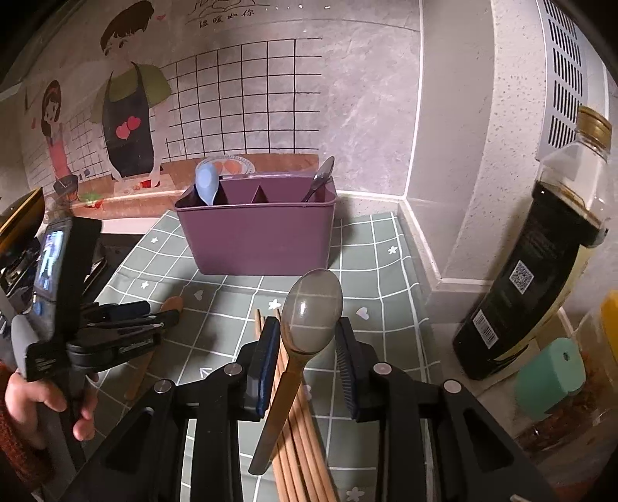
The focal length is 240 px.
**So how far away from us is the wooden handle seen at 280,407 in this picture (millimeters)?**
114 millimeters

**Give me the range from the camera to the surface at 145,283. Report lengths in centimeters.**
28.9 centimeters

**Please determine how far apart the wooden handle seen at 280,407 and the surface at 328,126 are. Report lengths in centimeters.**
35.4 centimeters

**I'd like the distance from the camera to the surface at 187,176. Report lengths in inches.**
15.4 inches

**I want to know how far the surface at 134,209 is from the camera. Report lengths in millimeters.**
436 millimeters

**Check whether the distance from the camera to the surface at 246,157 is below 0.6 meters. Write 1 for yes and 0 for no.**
1

